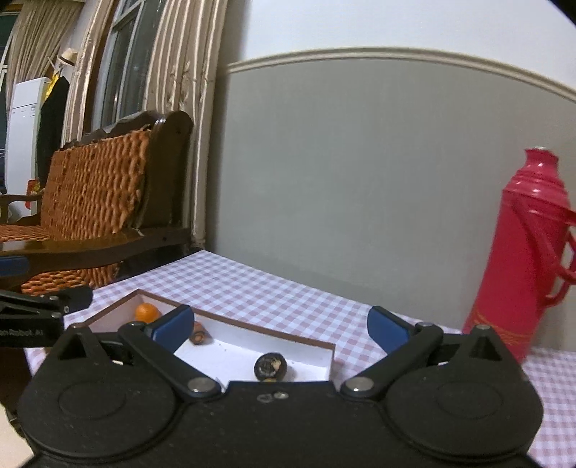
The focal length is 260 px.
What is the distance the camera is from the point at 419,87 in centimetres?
42.5

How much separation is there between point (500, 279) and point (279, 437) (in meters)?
0.44

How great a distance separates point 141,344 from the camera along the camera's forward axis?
0.07 m

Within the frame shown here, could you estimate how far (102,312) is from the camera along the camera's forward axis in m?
0.32

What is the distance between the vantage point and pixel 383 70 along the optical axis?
17.88 inches

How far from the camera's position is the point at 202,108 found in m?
0.66

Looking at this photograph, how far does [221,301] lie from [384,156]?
1.431 feet

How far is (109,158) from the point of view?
75.0 cm

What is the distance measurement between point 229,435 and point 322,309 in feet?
1.59

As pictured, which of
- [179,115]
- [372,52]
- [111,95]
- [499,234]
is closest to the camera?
[499,234]

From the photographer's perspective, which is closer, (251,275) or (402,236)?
(402,236)

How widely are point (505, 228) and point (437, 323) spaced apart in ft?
0.90

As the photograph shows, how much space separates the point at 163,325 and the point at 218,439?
0.07 metres

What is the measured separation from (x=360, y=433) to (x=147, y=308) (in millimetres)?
406

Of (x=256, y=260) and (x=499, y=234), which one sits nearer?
(x=499, y=234)

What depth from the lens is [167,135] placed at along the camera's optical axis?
2.088 ft

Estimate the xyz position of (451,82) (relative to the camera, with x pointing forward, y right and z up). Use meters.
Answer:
(0.385, 0.342, 0.323)

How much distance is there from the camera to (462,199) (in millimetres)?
432

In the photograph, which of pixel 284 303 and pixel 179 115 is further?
pixel 179 115

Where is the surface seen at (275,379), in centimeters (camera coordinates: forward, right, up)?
(29.4, -0.7, -16.4)

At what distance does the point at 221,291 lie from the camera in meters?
0.54

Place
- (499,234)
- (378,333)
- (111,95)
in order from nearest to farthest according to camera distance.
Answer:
(378,333) → (499,234) → (111,95)

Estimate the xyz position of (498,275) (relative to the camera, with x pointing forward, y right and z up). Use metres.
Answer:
(0.318, 0.341, -0.051)
